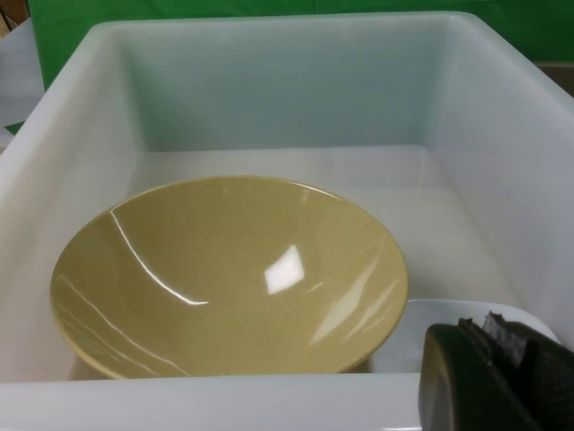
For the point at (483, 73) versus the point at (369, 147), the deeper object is the point at (369, 147).
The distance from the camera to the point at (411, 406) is 22.0 centimeters.
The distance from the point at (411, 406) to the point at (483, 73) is 41.6 centimeters.
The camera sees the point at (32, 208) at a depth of 38.6 centimeters.
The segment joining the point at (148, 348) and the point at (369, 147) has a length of 40.7 centimeters.
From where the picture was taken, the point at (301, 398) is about 22.2 centimeters away.
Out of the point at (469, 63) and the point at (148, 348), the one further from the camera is the point at (469, 63).
